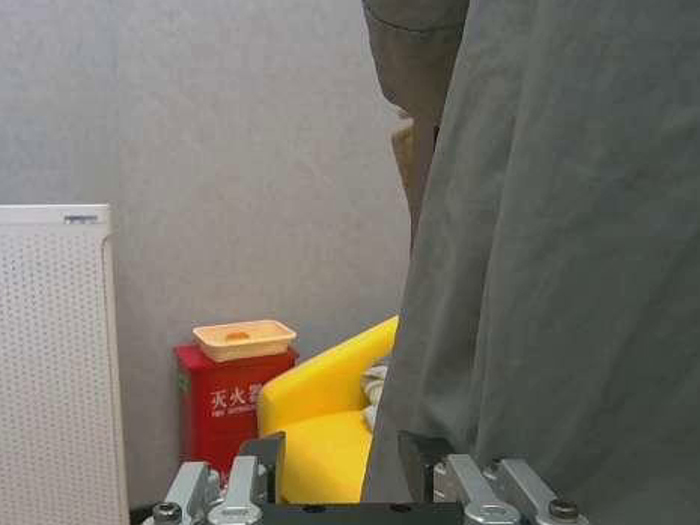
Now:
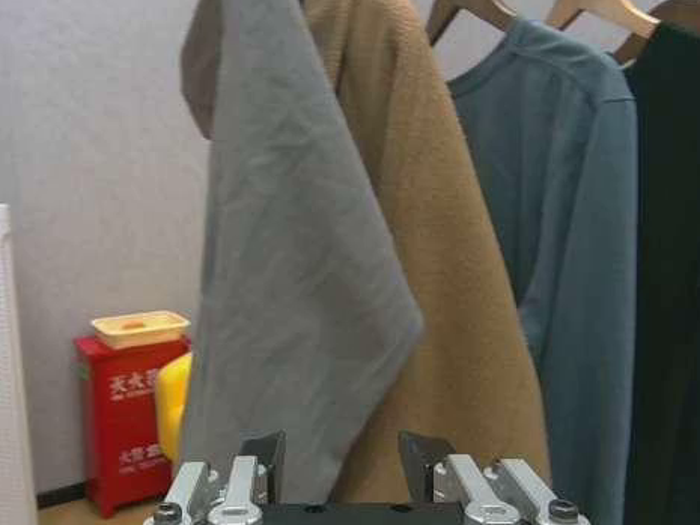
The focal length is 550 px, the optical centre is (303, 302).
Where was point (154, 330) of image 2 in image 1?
[259, 341]
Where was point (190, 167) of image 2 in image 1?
[301, 164]
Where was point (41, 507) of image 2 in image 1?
[134, 523]
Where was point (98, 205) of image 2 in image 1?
[204, 205]
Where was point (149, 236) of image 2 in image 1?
[256, 239]
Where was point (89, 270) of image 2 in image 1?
[192, 274]
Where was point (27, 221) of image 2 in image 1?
[131, 222]
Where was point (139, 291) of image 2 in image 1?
[243, 298]
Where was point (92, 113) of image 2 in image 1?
[200, 106]
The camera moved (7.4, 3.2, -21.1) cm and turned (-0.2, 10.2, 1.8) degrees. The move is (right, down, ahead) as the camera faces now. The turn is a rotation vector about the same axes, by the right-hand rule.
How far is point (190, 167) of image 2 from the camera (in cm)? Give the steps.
Same point in image 1: (301, 164)
Lens distortion: small
Corrected for the turn = (301, 164) rotated by (0.2, -10.2, -1.8) degrees = (197, 161)
Parallax in x = 197 - 190 = 7 px, too small to triangulate
Estimated depth ≈ 209.5 cm
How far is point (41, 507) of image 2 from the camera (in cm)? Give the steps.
Same point in image 1: (134, 523)
Lens distortion: small
Corrected for the turn = (134, 523) rotated by (0.2, -10.2, -1.8) degrees = (28, 544)
Parallax in y = 544 - 507 = 37 px
Pixels from centre = 544 - 302 = 242 px
Depth = (focal length * move down - pixels from centre * move ahead) / parallax = (550 * 3.2 - 242 * (-21.1)) / 37 = (1760 - (-5106.2)) / 37 = 6866.2 / 37 = 185.6 cm
